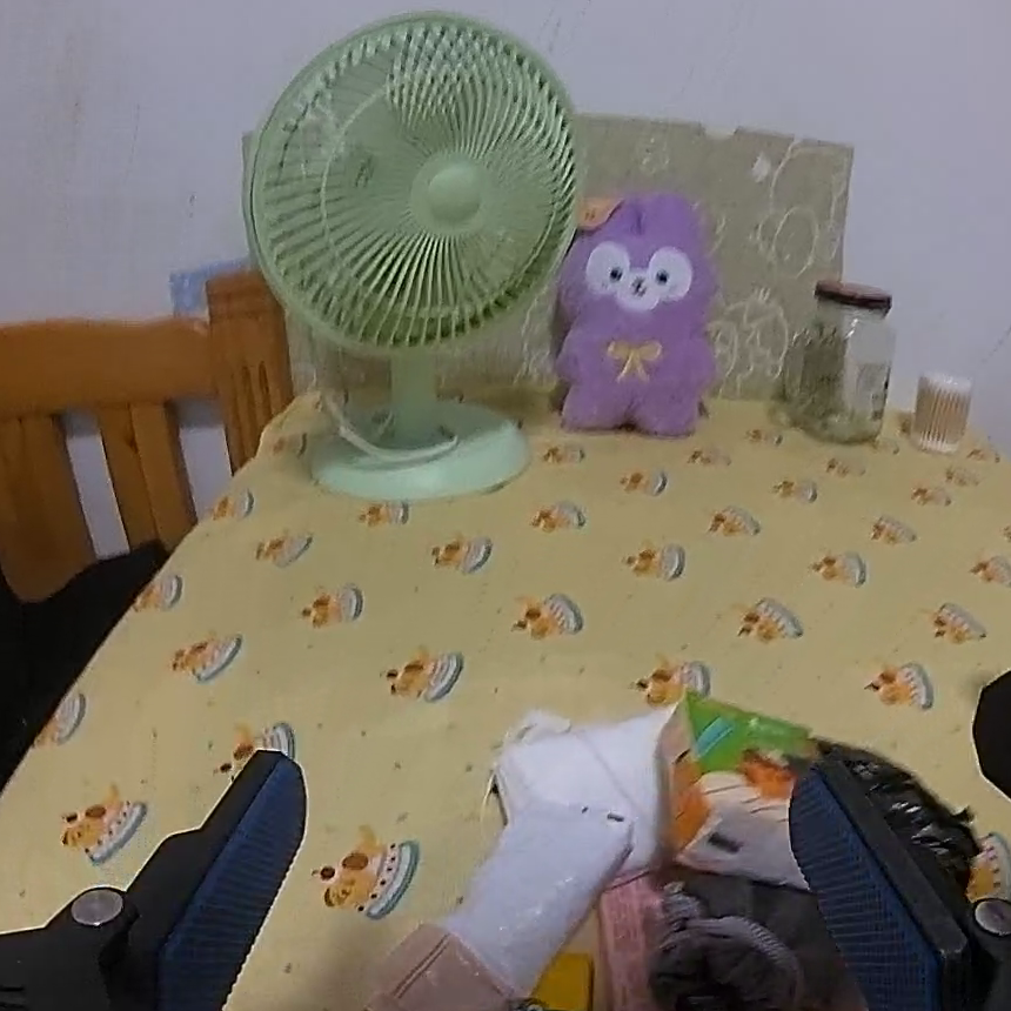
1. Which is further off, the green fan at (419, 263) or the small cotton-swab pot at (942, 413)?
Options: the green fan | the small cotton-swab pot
the small cotton-swab pot
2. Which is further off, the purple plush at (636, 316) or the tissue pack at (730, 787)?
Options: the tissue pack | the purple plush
the purple plush
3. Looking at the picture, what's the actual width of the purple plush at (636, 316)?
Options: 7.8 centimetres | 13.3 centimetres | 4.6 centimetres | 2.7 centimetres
13.3 centimetres
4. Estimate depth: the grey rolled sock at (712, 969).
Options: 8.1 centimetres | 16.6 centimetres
16.6 centimetres
